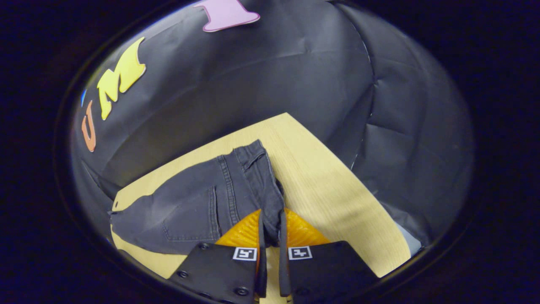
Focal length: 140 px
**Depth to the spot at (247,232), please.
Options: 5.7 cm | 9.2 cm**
9.2 cm

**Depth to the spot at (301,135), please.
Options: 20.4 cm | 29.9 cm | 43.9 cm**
29.9 cm

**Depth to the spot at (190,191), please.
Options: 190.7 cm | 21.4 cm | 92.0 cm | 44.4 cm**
21.4 cm

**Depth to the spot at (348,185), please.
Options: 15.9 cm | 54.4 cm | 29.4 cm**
15.9 cm

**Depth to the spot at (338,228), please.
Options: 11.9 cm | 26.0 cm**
11.9 cm

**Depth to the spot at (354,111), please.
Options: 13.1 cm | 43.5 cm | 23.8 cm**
43.5 cm

